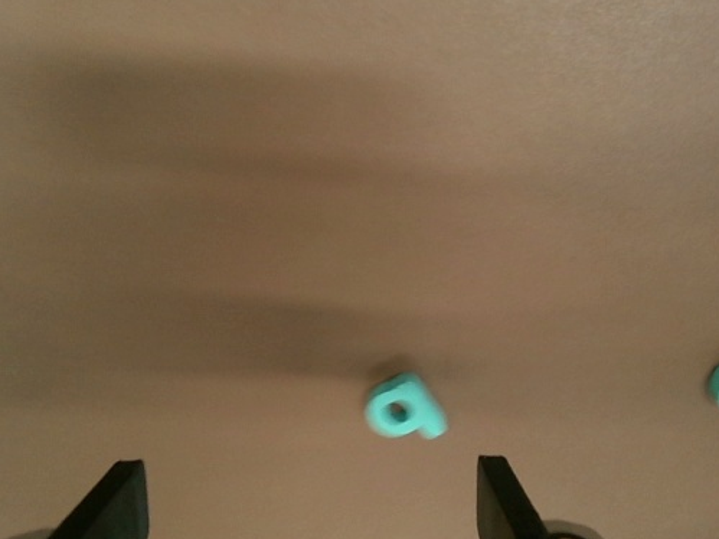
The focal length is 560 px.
The estimated depth of the surface at x=458, y=263 from the camera is 21.7 centimeters.
The range from the camera to the surface at x=107, y=68 is 18.8 centimeters.
Between the surface at x=117, y=75 and the surface at x=675, y=343, the lens is nearest to the surface at x=117, y=75.
